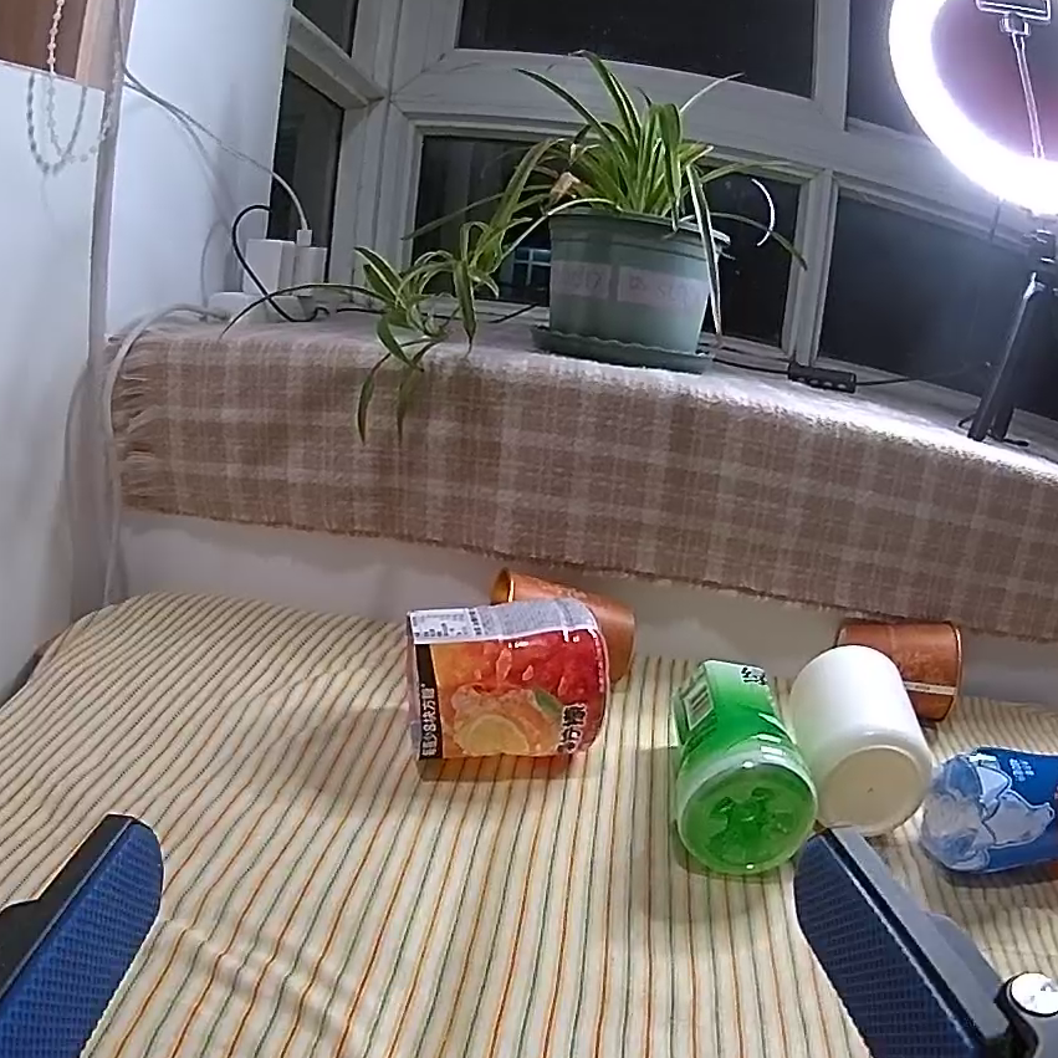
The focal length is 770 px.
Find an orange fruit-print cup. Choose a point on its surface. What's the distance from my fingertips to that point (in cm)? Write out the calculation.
Where the fingertips would meet: pixel (468, 812), depth ≈ 13.1 cm
Orange fruit-print cup: pixel (510, 693), depth ≈ 36.8 cm
Ahead = object depth − fingertip depth = 36.8 − 13.1 = 23.7 cm
Right of the fingertips ≈ 2.0 cm
Down from the fingertips ≈ 0.4 cm
Total distance = √(ahead² + right² + down²) = √(23.7² + 2.0² + 0.4²) = 23.8 cm
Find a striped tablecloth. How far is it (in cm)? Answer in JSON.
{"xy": [346, 1007], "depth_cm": 25.2}
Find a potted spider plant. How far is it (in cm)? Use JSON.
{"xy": [632, 261], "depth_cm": 51.8}
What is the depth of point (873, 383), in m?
1.132
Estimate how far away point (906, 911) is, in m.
0.078
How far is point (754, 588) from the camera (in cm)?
50.2
